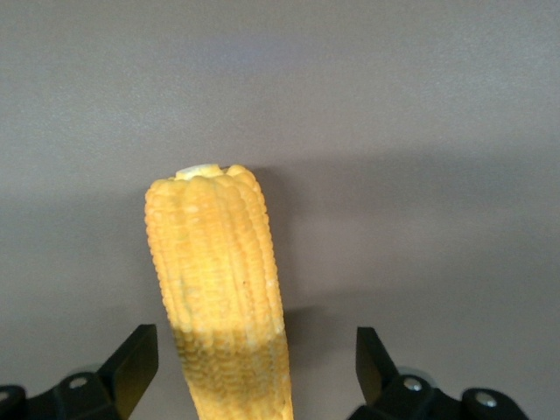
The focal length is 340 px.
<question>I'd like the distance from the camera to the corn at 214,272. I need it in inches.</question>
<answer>5.1 inches</answer>
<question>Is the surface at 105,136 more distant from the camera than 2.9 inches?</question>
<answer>yes</answer>
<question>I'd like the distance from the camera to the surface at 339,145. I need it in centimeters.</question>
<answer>16.4 centimeters</answer>
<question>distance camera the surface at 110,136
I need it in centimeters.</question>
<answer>16.4 centimeters</answer>
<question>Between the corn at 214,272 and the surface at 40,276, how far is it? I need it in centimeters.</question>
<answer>11.3 centimeters</answer>
